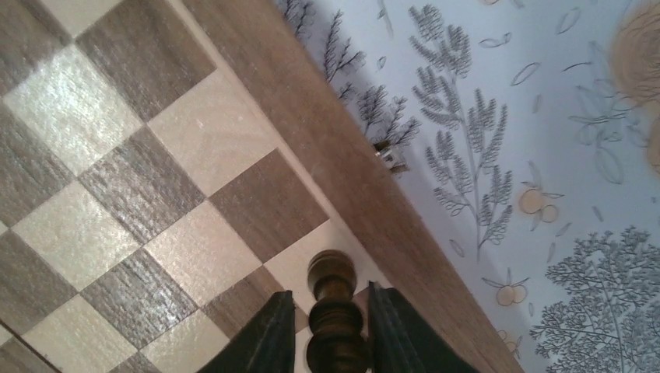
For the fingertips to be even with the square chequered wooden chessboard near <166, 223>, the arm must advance 2.6 centimetres.
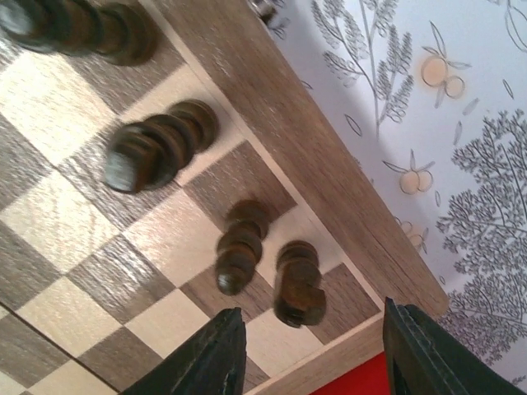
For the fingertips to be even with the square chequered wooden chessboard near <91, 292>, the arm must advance 3.6 centimetres.
